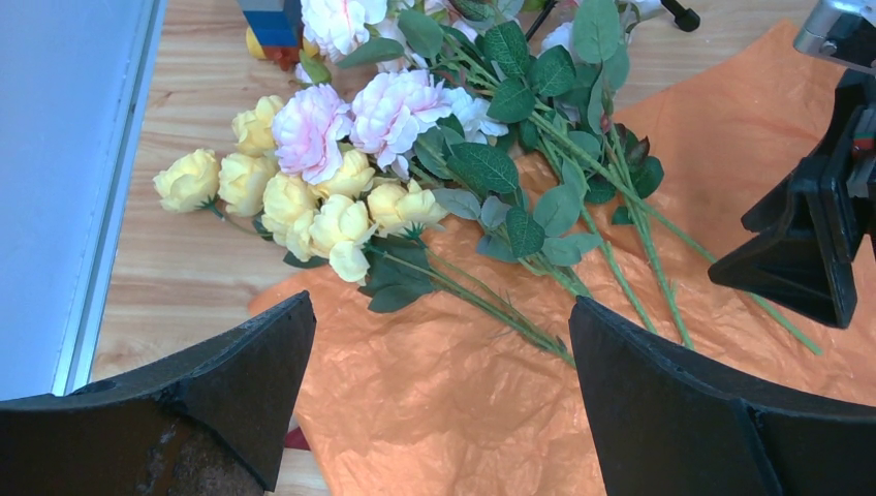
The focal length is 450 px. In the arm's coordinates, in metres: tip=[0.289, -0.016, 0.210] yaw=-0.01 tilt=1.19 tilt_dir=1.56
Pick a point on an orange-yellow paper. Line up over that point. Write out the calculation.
Orange-yellow paper: pixel (439, 410)
Spot straight below the gripper: (443, 352)
Offset right in the image ~ -0.003 m
Offset up in the image ~ -0.041 m
Image right, in the arm's axes = (cos(yaw), sin(yaw)) = (cos(-0.01), sin(-0.01)) = (1.000, -0.010)
Image up, in the arm's axes = (-sin(yaw), cos(yaw)) = (0.010, 1.000)
Move = offset right * image right + offset up * image up = -0.003 * (1.000, -0.010) + (-0.041) * (0.010, 1.000) = (-0.003, -0.041) m
Target = tip + move = (0.289, -0.016) + (-0.003, -0.041) = (0.286, -0.057) m
Length of the move = sqrt((-0.003)**2 + (-0.041)**2) = 0.041 m
Lined up before the move (within 0.02 m)? 0.041 >= 0.02, so no
